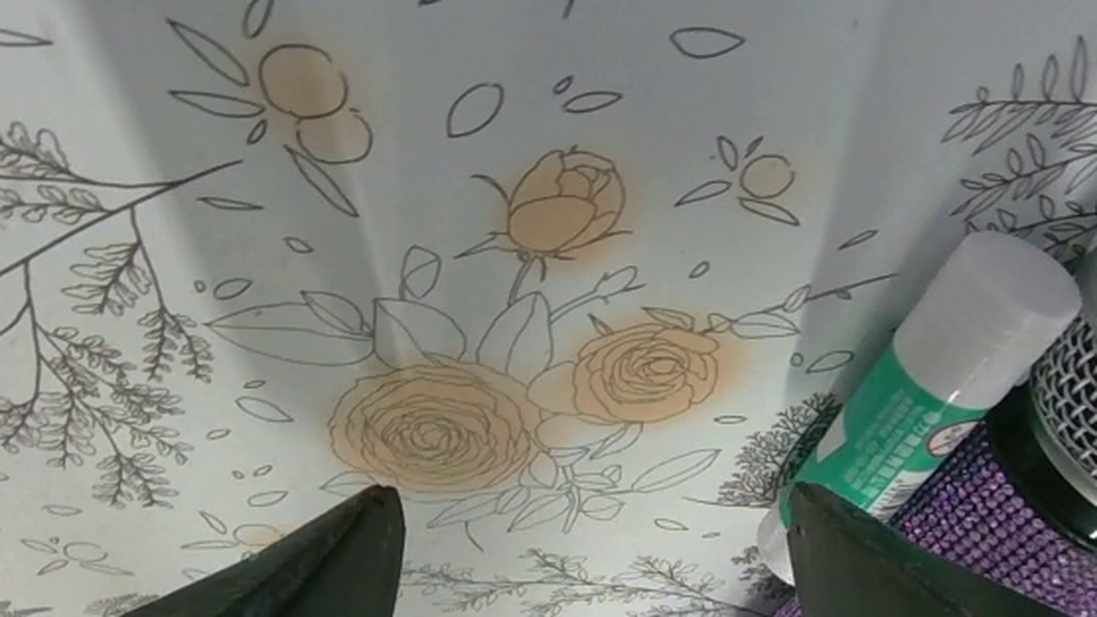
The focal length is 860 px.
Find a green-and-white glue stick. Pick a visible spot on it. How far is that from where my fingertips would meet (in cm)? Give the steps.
Where the fingertips would meet: pixel (593, 499), depth ≈ 14.9 cm
Green-and-white glue stick: pixel (993, 310), depth ≈ 12.7 cm
Forward = object depth − fingertip depth = 12.7 − 14.9 = -2.2 cm
Right of the fingertips ≈ 6.0 cm
Down from the fingertips ≈ -3.1 cm
Distance = √(forward² + right² + down²) = √((-2.2)² + 6.0² + (-3.1)²) = 7.1 cm
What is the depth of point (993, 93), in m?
0.116
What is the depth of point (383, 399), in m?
0.152
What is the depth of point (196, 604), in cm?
9.0
